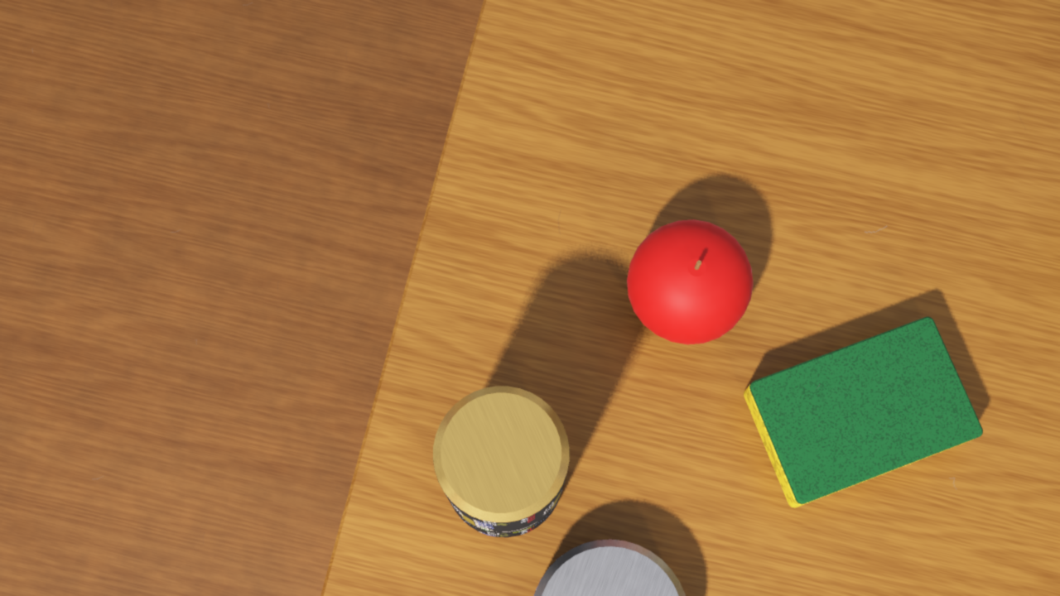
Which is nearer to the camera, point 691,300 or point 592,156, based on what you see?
point 691,300

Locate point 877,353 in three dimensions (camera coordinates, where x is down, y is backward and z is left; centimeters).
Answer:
(3.1, -77.0, -19.4)

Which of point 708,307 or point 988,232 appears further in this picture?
point 988,232

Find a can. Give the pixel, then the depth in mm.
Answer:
(502, 460), 662 mm

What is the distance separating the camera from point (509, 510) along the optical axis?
0.656 metres

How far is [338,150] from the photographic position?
1.712 m

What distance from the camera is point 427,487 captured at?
78.0 cm

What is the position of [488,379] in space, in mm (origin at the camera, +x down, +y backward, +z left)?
(47, -795, 24)

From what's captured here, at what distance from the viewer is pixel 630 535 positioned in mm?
774

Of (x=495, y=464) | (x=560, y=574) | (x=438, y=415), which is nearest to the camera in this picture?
(x=495, y=464)

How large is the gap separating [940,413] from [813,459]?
7.6 cm

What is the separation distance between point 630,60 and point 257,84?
985 millimetres

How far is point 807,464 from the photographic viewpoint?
756 mm

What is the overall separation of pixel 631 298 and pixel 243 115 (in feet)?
3.488

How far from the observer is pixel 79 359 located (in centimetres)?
164.9

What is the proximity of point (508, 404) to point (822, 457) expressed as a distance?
0.196 meters

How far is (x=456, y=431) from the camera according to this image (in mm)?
665

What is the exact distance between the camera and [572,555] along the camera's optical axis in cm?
73.8
